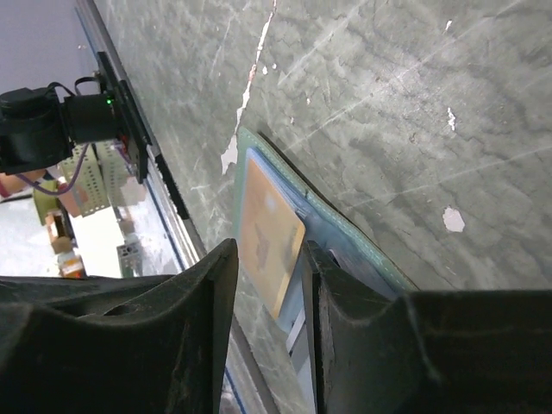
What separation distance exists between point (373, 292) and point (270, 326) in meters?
0.16

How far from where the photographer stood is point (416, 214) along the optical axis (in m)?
0.11

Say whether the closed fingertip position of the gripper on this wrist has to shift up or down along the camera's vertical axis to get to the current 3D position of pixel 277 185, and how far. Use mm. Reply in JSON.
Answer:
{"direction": "up", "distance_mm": 26}

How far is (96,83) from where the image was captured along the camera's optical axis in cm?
50.1

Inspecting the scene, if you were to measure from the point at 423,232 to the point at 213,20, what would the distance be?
0.17 m

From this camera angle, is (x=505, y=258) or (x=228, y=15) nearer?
(x=505, y=258)

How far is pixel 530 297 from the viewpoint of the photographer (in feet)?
0.11

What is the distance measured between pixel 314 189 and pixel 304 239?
23 mm

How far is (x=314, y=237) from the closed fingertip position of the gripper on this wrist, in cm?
1.7

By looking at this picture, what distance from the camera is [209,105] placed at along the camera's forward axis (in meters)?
0.23

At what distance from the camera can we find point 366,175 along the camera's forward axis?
0.13 m

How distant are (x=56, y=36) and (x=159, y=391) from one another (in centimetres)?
76.8

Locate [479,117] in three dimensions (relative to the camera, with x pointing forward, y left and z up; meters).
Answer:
(0.089, -0.052, 0.023)

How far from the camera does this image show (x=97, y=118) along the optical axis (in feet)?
1.42

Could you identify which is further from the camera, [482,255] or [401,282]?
[401,282]

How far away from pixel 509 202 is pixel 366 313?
0.169ft

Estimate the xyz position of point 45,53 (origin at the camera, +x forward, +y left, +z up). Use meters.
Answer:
(0.637, 0.451, 0.286)

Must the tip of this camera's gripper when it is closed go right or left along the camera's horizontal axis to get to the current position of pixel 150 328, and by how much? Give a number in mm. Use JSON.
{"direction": "left", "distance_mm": 18}

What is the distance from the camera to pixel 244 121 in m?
0.19

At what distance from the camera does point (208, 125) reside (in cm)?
23.9

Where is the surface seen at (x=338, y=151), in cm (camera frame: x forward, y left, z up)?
(13.6, -2.2, 2.1)

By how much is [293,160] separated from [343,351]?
11.3 centimetres

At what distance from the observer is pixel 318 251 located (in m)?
0.13

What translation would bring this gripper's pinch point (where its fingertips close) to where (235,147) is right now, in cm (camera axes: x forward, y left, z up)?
(6.2, 2.6, 5.2)

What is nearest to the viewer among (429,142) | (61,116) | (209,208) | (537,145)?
(537,145)

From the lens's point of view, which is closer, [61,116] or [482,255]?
[482,255]

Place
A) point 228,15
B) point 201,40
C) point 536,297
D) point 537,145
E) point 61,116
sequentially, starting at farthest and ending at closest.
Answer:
point 61,116
point 201,40
point 228,15
point 537,145
point 536,297
